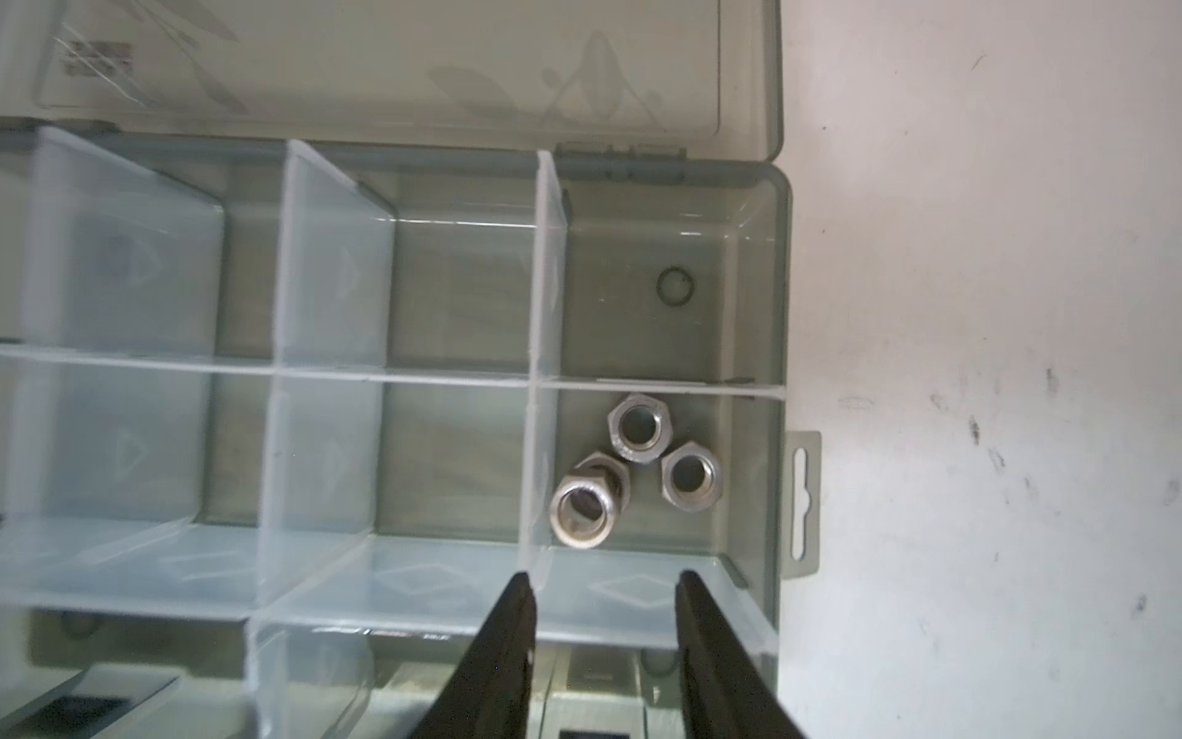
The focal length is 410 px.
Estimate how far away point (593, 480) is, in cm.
14.6
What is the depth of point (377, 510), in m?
0.168
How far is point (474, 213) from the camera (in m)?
0.166
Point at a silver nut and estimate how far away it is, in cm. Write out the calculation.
Position in the image: (642, 417)
Edge pixels: (608, 428), (671, 428)
Size in pixels = 671 - 608 = 63 px
Physical size ≈ 2.4 cm
Distance = focal length · physical size / size in pixels = 410 · 2.4 / 63 = 15.6 cm
